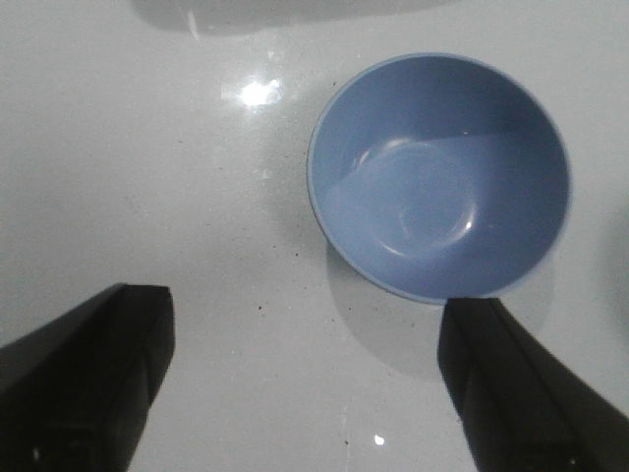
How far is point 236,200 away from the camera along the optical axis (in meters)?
0.301

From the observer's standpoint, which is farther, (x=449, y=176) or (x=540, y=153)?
(x=449, y=176)

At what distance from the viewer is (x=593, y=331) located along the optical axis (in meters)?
0.278

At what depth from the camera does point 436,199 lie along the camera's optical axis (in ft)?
0.973

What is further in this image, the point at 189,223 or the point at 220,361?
the point at 189,223

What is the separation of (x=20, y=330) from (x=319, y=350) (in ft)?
0.573

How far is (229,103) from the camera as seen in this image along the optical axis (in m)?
0.319

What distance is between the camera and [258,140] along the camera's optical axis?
0.312 meters

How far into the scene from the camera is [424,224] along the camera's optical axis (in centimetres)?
29.3

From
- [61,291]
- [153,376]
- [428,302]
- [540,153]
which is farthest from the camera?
[61,291]

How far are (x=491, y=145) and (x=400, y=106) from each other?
58mm

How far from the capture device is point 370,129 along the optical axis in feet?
0.955

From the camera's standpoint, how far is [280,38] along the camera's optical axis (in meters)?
0.332

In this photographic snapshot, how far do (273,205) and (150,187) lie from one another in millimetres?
78

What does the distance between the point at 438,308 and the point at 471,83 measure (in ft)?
0.427

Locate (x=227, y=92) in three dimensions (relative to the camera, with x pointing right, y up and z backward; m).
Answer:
(-0.058, 0.081, -0.321)

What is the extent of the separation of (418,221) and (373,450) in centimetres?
13.1

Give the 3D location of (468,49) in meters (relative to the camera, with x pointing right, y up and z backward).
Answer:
(0.103, 0.111, -0.327)

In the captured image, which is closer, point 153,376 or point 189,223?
point 153,376

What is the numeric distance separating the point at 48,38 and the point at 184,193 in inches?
5.94

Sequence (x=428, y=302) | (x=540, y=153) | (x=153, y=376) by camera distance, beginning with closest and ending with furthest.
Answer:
(x=153, y=376) < (x=428, y=302) < (x=540, y=153)

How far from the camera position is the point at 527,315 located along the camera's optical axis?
282 millimetres

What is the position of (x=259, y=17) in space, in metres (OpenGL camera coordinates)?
(-0.039, 0.137, -0.337)
